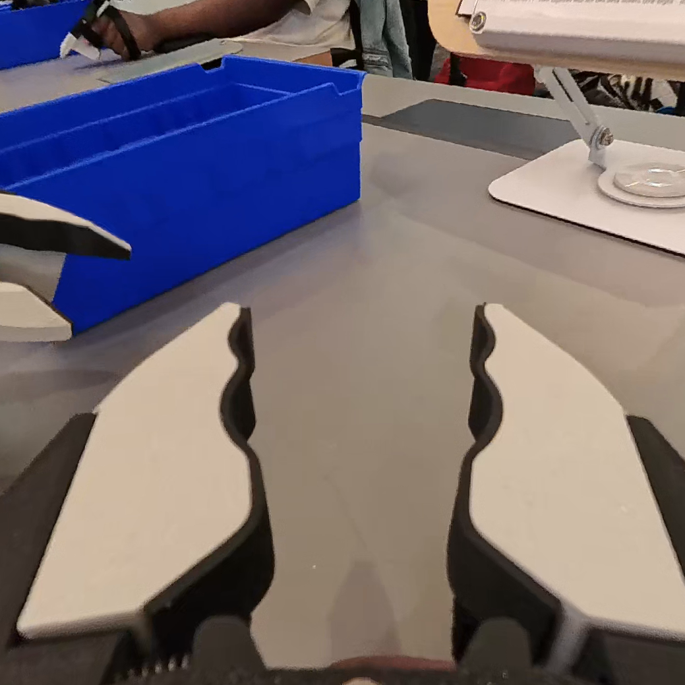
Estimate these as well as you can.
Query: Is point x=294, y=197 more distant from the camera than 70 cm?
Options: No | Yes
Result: No
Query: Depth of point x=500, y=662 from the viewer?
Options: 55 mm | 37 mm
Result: 55 mm
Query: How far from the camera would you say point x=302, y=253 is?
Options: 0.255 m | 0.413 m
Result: 0.413 m
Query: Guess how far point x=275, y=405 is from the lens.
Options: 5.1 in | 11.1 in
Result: 11.1 in
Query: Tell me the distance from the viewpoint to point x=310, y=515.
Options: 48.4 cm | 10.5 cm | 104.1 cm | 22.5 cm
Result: 22.5 cm
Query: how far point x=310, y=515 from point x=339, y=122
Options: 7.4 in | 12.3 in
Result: 12.3 in
